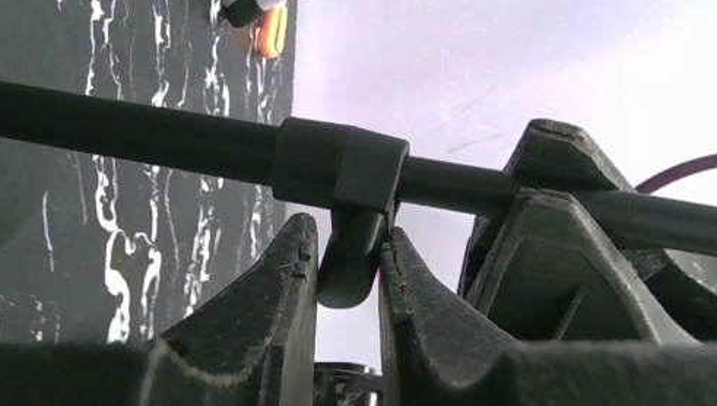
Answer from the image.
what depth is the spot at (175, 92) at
382 mm

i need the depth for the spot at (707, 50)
664 mm

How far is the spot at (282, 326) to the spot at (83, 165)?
236 mm

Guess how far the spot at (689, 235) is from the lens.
145 mm

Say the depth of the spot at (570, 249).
144 mm

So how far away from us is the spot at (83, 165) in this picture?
289 mm

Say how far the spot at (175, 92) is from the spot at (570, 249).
296 mm

